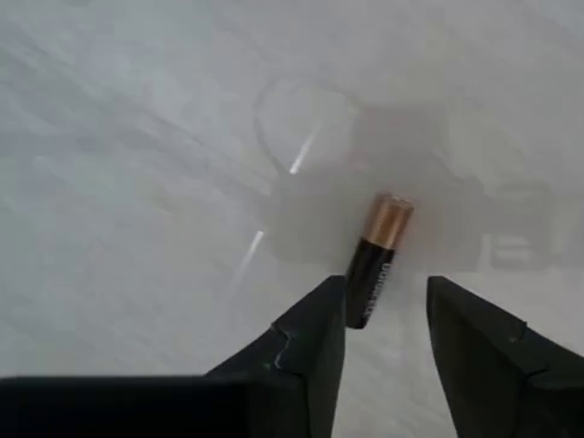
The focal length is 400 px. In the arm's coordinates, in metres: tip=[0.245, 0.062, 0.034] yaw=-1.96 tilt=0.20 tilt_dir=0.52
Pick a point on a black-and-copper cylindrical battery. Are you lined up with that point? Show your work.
Black-and-copper cylindrical battery: pixel (392, 208)
Going straight down, the gripper lands at: (396, 251)
Error right in the picture ≈ -0.002 m
Error up in the picture ≈ 0.015 m
Picture right, in the arm's axes = (cos(yaw), sin(yaw)) = (cos(-1.96), sin(-1.96)) = (-0.379, -0.925)
Picture up, in the arm's axes = (-sin(yaw), cos(yaw)) = (0.925, -0.379)
Move = error right * picture right + error up * picture up = -0.002 * (-0.379, -0.925) + 0.015 * (0.925, -0.379) = (0.015, -0.004) m
Target = tip + move = (0.245, 0.062) + (0.015, -0.004) = (0.260, 0.058) m
Distance to move = sqrt(0.015^2 + (-0.004)^2) = 0.016 m
Lined up (within 0.02 m)? 0.016 < 0.02, so yes
